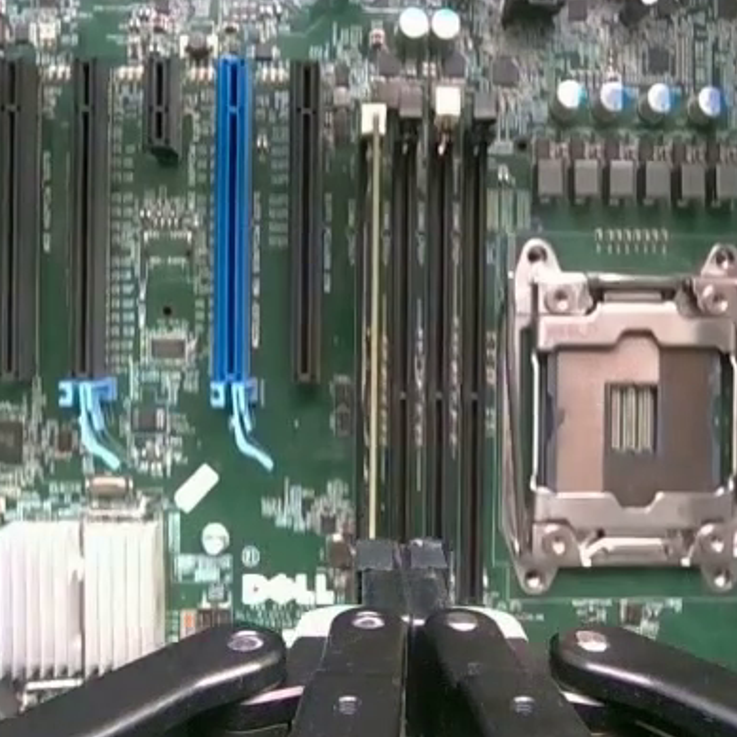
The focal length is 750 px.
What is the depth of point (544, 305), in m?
0.214
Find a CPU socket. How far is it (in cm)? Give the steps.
Pixel: (624, 372)
Edges: (629, 276), (632, 566)
Size in the image = sqrt((632 - 629)**2 + (566 - 276)**2) = 290 px
True size ~ 8.3 cm
Depth = focal length * true size / size in the image = 750 * 8.3 / 290 = 21.5 cm
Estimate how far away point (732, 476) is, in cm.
21.6
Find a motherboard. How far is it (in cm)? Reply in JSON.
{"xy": [372, 233], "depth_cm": 21.4}
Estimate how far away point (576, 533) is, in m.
0.214
